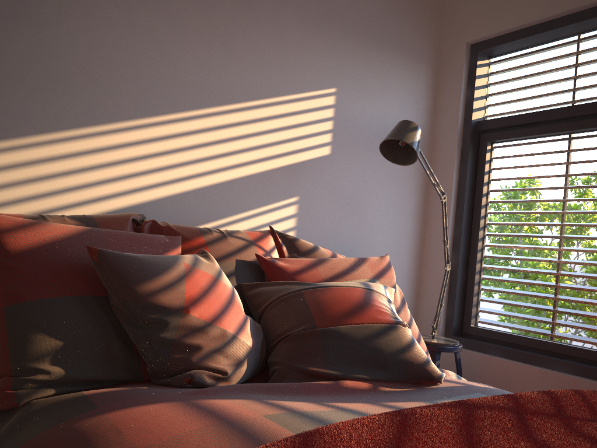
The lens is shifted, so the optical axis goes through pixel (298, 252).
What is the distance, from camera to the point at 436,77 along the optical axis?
11.3 ft

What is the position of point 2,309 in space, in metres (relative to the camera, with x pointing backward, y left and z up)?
(-1.41, 0.81, -0.16)

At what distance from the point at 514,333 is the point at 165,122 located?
2.30 m

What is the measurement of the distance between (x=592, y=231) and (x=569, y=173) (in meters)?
0.35

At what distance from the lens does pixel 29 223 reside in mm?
1559

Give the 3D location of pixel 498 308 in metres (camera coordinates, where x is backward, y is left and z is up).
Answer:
(-3.19, -1.23, -0.35)

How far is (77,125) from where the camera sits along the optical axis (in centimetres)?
212

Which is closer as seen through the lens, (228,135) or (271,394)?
(271,394)

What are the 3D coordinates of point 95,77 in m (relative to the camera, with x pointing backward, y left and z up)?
(-2.15, 0.85, 0.73)

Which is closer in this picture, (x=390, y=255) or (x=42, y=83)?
(x=42, y=83)

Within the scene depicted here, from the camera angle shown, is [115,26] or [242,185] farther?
[242,185]

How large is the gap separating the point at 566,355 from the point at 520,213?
0.86 meters

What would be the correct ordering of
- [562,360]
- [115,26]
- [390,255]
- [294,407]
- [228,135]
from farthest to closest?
[390,255] → [562,360] → [228,135] → [115,26] → [294,407]

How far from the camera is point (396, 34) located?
3.19 meters

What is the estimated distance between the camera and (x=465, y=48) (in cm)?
330

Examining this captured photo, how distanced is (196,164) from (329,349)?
4.00ft

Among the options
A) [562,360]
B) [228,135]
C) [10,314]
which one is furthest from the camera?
[562,360]

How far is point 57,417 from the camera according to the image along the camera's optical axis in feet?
3.98

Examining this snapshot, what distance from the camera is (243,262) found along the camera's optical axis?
2175mm

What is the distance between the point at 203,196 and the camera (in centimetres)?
248

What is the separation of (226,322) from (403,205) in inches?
78.4

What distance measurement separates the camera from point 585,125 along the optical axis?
2798 millimetres

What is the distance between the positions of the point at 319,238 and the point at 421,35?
5.03 ft
